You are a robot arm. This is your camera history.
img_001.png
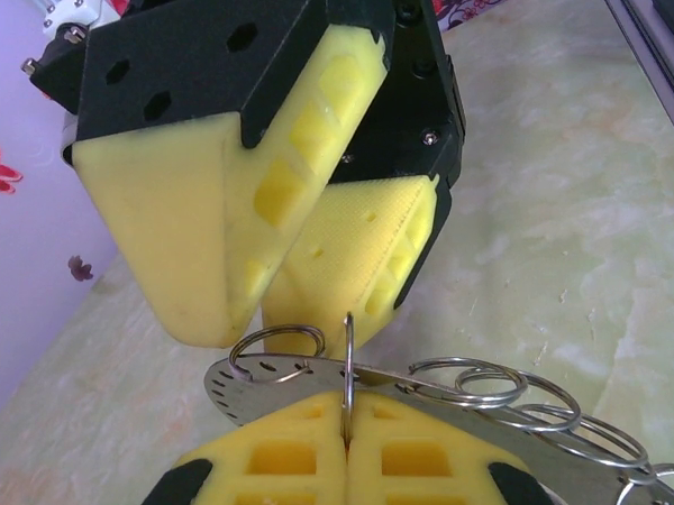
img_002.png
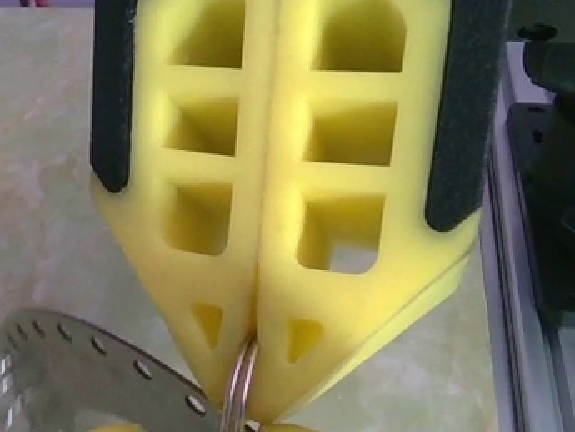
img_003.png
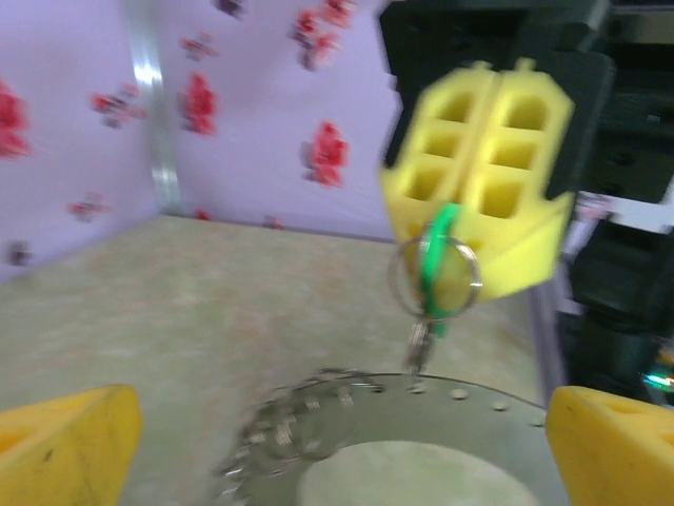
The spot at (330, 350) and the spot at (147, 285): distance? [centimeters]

about 29.8 cm

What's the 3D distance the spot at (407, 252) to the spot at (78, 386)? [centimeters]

about 40.2 cm

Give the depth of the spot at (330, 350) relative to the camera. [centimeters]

about 44.1 cm

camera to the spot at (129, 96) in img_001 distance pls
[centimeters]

about 7.4 cm

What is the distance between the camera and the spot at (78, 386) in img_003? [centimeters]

about 38.8 cm

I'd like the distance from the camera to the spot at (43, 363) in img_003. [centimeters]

about 42.1 cm

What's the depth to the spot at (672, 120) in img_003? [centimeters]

about 12.3 cm

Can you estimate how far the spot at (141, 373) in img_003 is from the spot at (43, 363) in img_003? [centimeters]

about 11.0 cm

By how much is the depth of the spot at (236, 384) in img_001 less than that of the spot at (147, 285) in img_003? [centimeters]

46.2 cm

